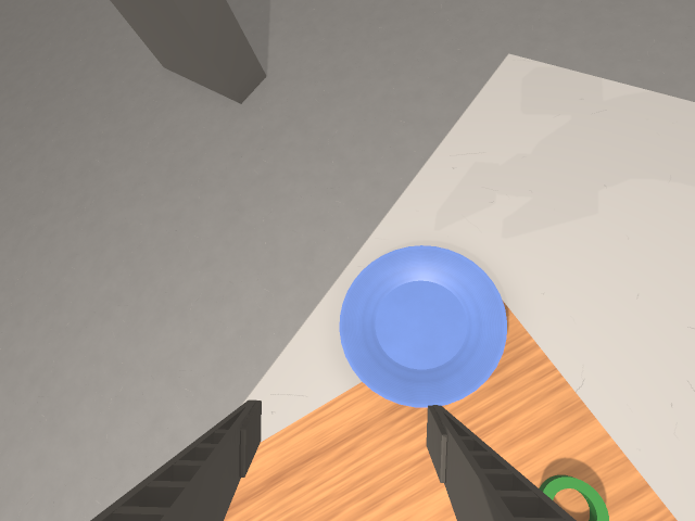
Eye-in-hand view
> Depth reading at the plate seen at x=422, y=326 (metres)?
0.41 m.
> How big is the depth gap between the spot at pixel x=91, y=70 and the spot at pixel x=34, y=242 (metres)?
0.44 m.
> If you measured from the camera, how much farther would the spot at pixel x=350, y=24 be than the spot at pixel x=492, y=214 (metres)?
1.23 m.
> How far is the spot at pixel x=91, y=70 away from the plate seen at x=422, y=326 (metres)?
2.47 m.
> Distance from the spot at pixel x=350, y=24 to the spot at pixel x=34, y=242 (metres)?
1.64 m.
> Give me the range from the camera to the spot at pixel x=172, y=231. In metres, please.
1.46 m.
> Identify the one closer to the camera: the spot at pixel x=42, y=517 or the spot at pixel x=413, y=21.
The spot at pixel x=42, y=517.
